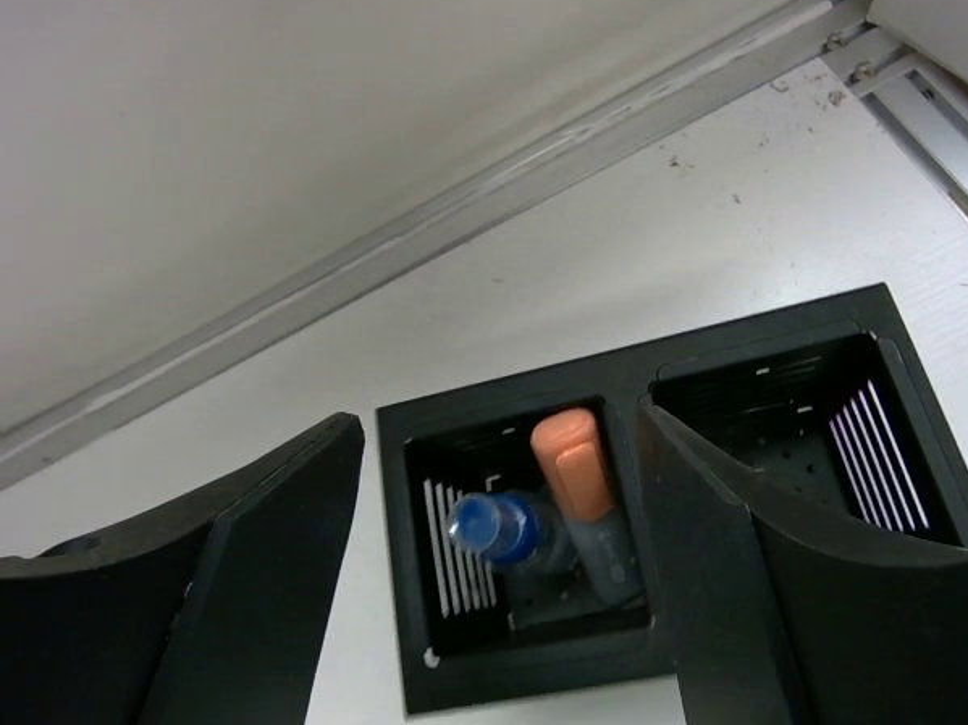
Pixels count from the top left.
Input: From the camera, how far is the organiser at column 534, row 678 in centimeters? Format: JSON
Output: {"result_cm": 19.9}
